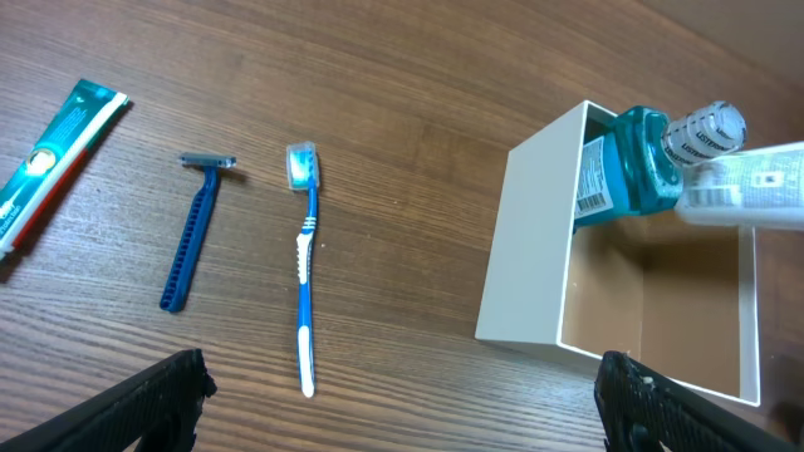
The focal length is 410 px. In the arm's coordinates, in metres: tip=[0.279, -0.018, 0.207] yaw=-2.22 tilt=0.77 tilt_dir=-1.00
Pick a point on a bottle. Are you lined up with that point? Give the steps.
Bottle: pixel (635, 158)
Where the gripper would land if lowered straight down: (304, 343)
Offset right in the image ≈ 0.200 m
Offset up in the image ≈ 0.125 m
Image right, in the arm's axes = (cos(yaw), sin(yaw)) = (cos(-2.22), sin(-2.22)) = (-0.605, -0.797)
Image up, in the arm's axes = (-sin(yaw), cos(yaw)) = (0.797, -0.605)
Move = offset right * image right + offset up * image up = 0.200 * (-0.605, -0.797) + 0.125 * (0.797, -0.605) = (-0.021, -0.235) m
Goal = tip + move = (0.279, -0.018) + (-0.021, -0.235) = (0.258, -0.253) m
Length of the move = sqrt((-0.021)^2 + (-0.235)^2) = 0.236 m
Lined up (within 0.02 m)? 0.236 >= 0.02, so no
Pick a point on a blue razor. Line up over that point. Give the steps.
Blue razor: pixel (210, 162)
Where the gripper would land if lowered straight down: (304, 343)
Offset right in the image ≈ -0.076 m
Offset up in the image ≈ 0.125 m
Image right, in the arm's axes = (cos(yaw), sin(yaw)) = (cos(-2.22), sin(-2.22)) = (-0.605, -0.797)
Image up, in the arm's axes = (-sin(yaw), cos(yaw)) = (0.797, -0.605)
Move = offset right * image right + offset up * image up = -0.076 * (-0.605, -0.797) + 0.125 * (0.797, -0.605) = (0.146, -0.015) m
Goal = tip + move = (0.279, -0.018) + (0.146, -0.015) = (0.425, -0.033) m
Length of the move = sqrt(0.146^2 + (-0.015)^2) = 0.147 m
Lined up already (within 0.02 m)? 0.147 >= 0.02, so no
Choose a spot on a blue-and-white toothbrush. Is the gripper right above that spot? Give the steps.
Blue-and-white toothbrush: pixel (303, 161)
Where the gripper would land if lowered straight down: (304, 343)
Offset right in the image ≈ -0.011 m
Offset up in the image ≈ 0.136 m
Image right, in the arm's axes = (cos(yaw), sin(yaw)) = (cos(-2.22), sin(-2.22)) = (-0.605, -0.797)
Image up, in the arm's axes = (-sin(yaw), cos(yaw)) = (0.797, -0.605)
Move = offset right * image right + offset up * image up = -0.011 * (-0.605, -0.797) + 0.136 * (0.797, -0.605) = (0.115, -0.074) m
Goal = tip + move = (0.279, -0.018) + (0.115, -0.074) = (0.394, -0.092) m
Length of the move = sqrt(0.115^2 + (-0.074)^2) = 0.137 m
Lined up (within 0.02 m)? 0.137 >= 0.02, so no
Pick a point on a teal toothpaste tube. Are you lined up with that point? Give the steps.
Teal toothpaste tube: pixel (93, 102)
Where the gripper would land if lowered straight down: (304, 343)
Offset right in the image ≈ -0.155 m
Offset up in the image ≈ 0.160 m
Image right, in the arm's axes = (cos(yaw), sin(yaw)) = (cos(-2.22), sin(-2.22)) = (-0.605, -0.797)
Image up, in the arm's axes = (-sin(yaw), cos(yaw)) = (0.797, -0.605)
Move = offset right * image right + offset up * image up = -0.155 * (-0.605, -0.797) + 0.160 * (0.797, -0.605) = (0.221, 0.027) m
Goal = tip + move = (0.279, -0.018) + (0.221, 0.027) = (0.500, 0.009) m
Length of the move = sqrt(0.221^2 + 0.027^2) = 0.223 m
Lined up (within 0.02 m)? 0.223 >= 0.02, so no
